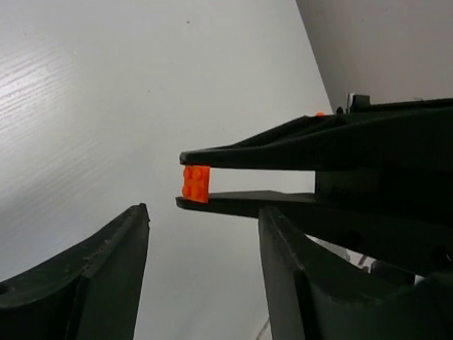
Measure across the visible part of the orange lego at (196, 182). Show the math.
True size ≈ 1.6 cm
Opposite edges: (195, 201), (197, 166)
Size in the image = sqrt((197 - 195)^2 + (201 - 166)^2) = 35 px
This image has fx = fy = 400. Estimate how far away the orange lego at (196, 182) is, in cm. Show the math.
Depth = focal length * true size / size in the image = 400 * 1.6 / 35 = 18.3 cm
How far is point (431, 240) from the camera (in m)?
0.143
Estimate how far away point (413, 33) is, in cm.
65.1
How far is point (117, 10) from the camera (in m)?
0.395
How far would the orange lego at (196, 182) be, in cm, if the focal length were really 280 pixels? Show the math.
Depth = focal length * true size / size in the image = 280 * 1.6 / 35 = 12.8 cm
